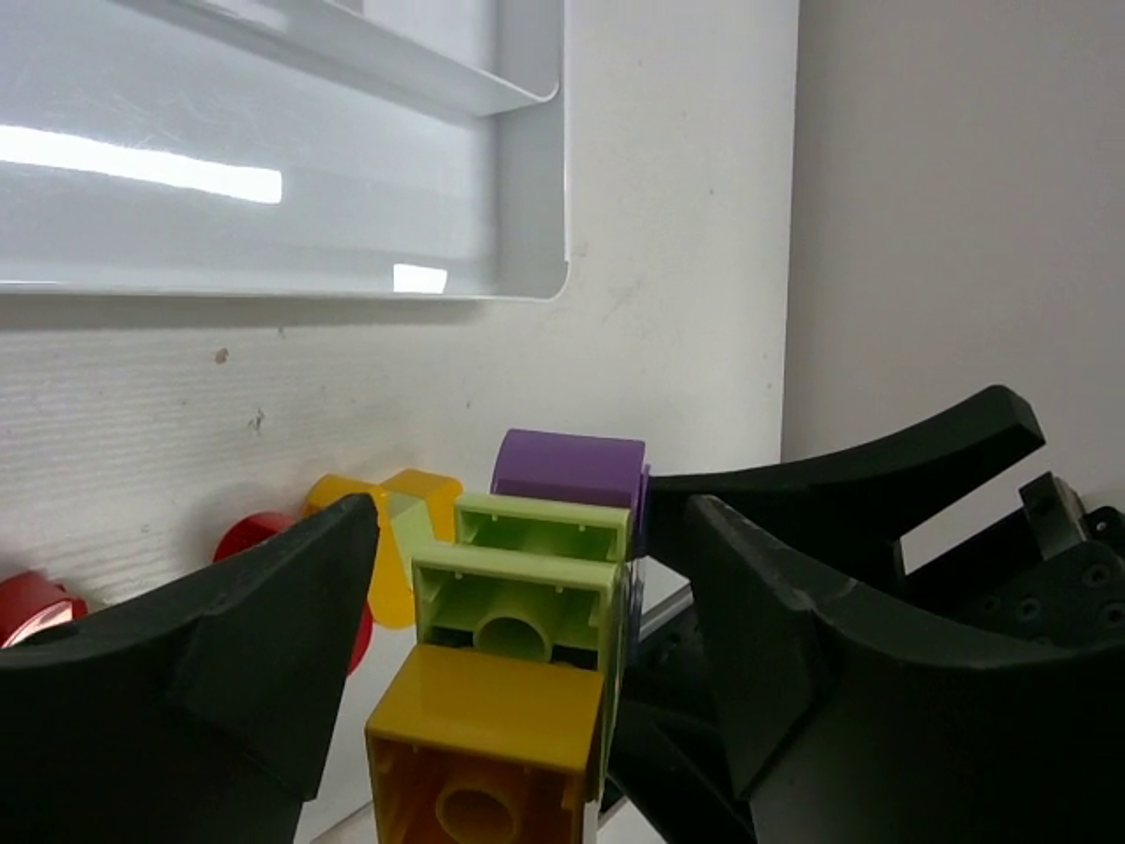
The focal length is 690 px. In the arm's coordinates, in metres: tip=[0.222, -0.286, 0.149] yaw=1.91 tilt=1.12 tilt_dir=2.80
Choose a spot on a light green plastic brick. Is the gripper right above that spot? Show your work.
Light green plastic brick: pixel (556, 528)
Going straight down, the gripper lands at: (518, 503)
Offset right in the picture ≈ -0.015 m (as if seen from straight overhead; perspective puts the point's pixel right of the landing spot)
Offset up in the picture ≈ 0.001 m
Picture right, in the arm's axes = (cos(yaw), sin(yaw)) = (cos(1.91), sin(1.91)) = (-0.333, 0.943)
Picture up, in the arm's axes = (-sin(yaw), cos(yaw)) = (-0.943, -0.333)
Move = offset right × picture right + offset up × picture up = -0.015 × (-0.333, 0.943) + 0.001 × (-0.943, -0.333) = (0.004, -0.014) m
Target = tip + move = (0.222, -0.286) + (0.004, -0.014) = (0.226, -0.300) m
Length of the move = √(0.004² + (-0.014)²) = 0.015 m
Lined up (within 0.02 m)? 0.015 < 0.02, so yes
